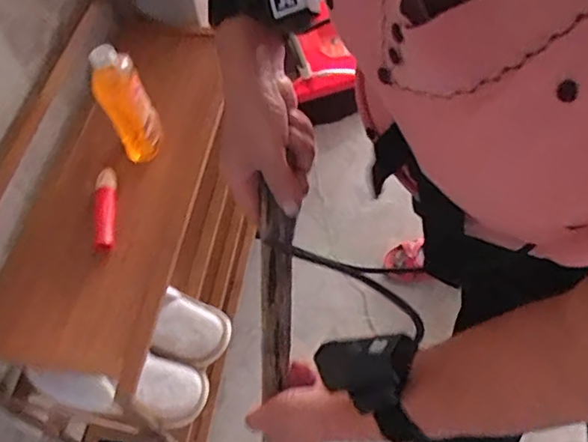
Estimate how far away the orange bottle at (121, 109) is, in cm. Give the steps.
Edge pixels: (95, 47), (152, 159)
True span ≈ 18.1 cm
Apparent span = √((152 − 95)² + (159 − 47)²) = 126 px
Focal length ≈ 570 px
Depth = focal length × true span ÷ apparent span = 570 × 18.1 ÷ 126 = 81.9 cm
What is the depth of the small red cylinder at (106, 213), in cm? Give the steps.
Edge pixels: (106, 167), (102, 249)
True span ≈ 11.6 cm
Apparent span = √((106 − 102)² + (249 − 167)²) = 82 px
Depth = focal length × true span ÷ apparent span = 570 × 11.6 ÷ 82 = 80.6 cm
